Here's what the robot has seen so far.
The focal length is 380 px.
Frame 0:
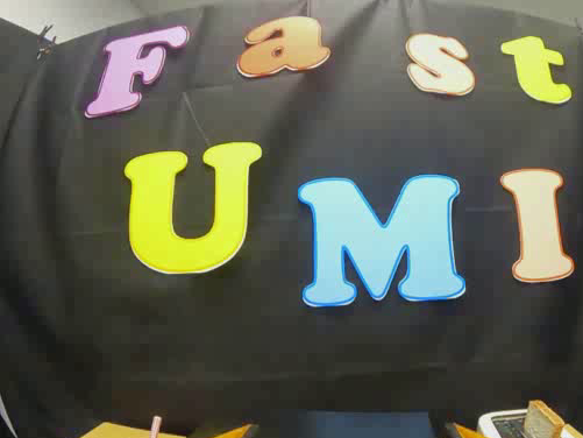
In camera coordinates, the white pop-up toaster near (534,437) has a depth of 34.3 cm.
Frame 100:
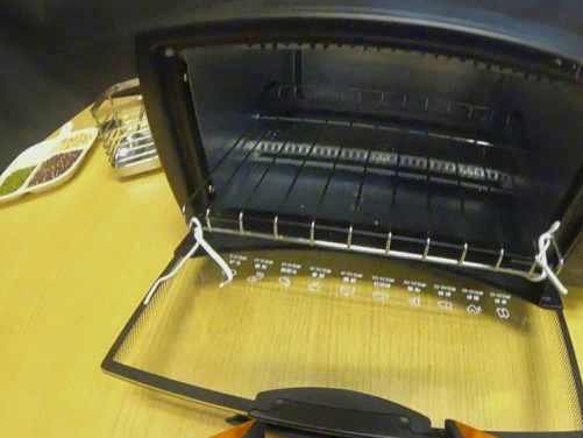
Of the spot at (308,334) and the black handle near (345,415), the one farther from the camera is the spot at (308,334).
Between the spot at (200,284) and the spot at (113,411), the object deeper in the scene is the spot at (200,284).
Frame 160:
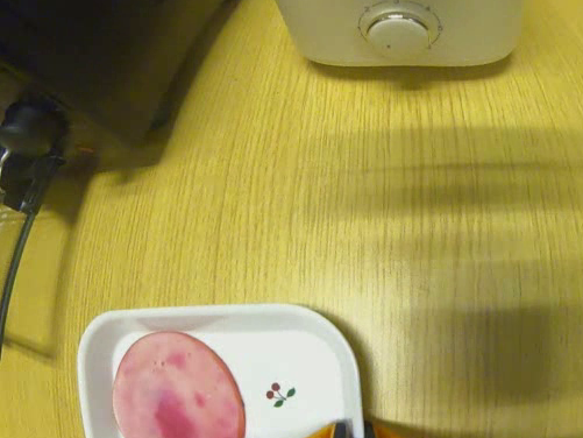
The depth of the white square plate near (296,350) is 15.0 cm.
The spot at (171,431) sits 14.6 cm from the camera.
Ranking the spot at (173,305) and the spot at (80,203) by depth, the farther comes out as the spot at (80,203).
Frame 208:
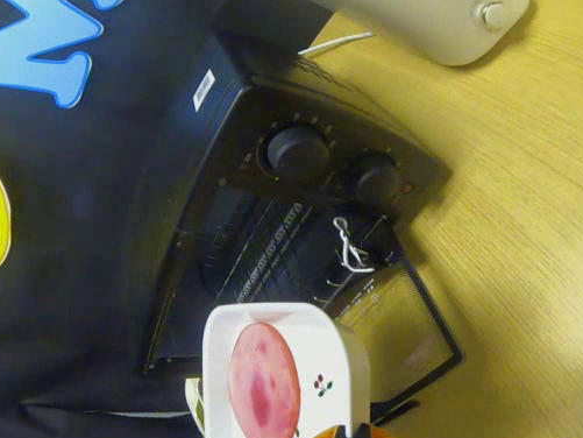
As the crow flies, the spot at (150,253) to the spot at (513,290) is 28.6 cm.
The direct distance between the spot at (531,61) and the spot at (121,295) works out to 86.0 cm.
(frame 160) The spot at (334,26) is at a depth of 17.0 cm.
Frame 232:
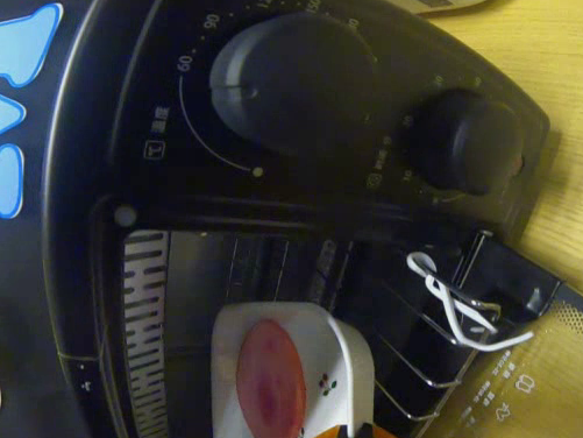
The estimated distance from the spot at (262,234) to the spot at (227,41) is 6.1 cm.
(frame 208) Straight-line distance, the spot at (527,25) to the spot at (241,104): 30.5 cm.
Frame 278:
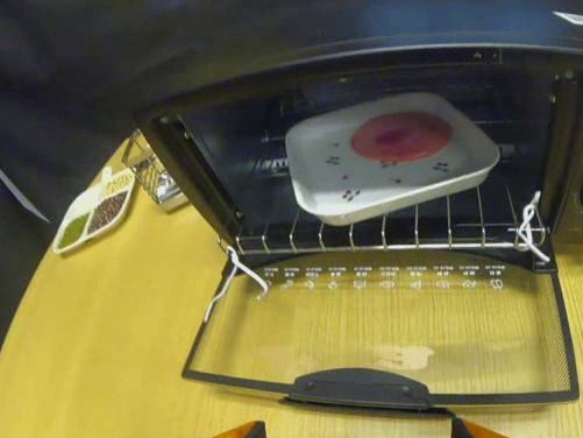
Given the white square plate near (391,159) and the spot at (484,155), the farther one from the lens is the white square plate near (391,159).
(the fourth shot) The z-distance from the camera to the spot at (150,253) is 29.8 cm.
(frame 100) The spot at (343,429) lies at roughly 13.3 cm from the camera.
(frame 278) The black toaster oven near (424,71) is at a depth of 17.5 cm.
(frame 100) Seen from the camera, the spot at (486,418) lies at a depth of 16.3 cm.
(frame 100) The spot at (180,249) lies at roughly 24.7 cm from the camera.
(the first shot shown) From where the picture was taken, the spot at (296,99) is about 83.5 cm away.
